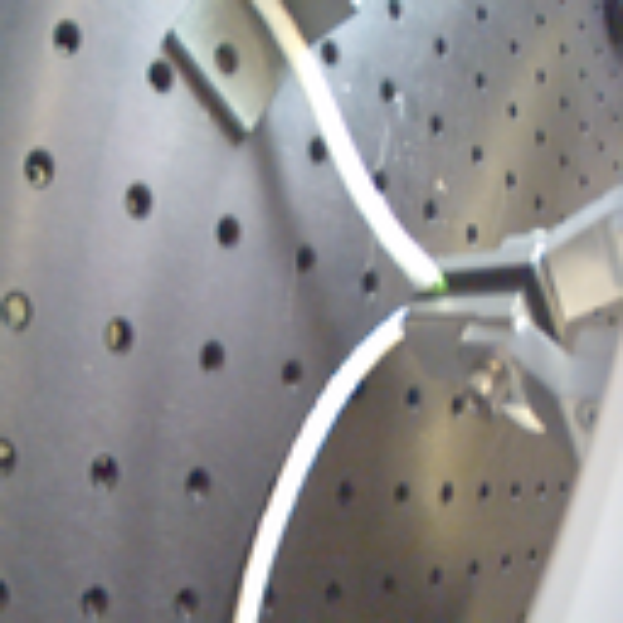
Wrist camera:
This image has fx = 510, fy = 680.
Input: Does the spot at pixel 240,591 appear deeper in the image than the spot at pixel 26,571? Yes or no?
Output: yes
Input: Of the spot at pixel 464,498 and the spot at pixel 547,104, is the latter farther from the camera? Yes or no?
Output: yes
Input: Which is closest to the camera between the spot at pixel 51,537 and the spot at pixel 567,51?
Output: The spot at pixel 51,537 is closer.
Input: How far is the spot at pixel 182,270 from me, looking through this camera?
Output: Maybe 4.8 in.
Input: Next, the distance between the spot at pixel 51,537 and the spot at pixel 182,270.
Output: Straight line: 2.3 in.
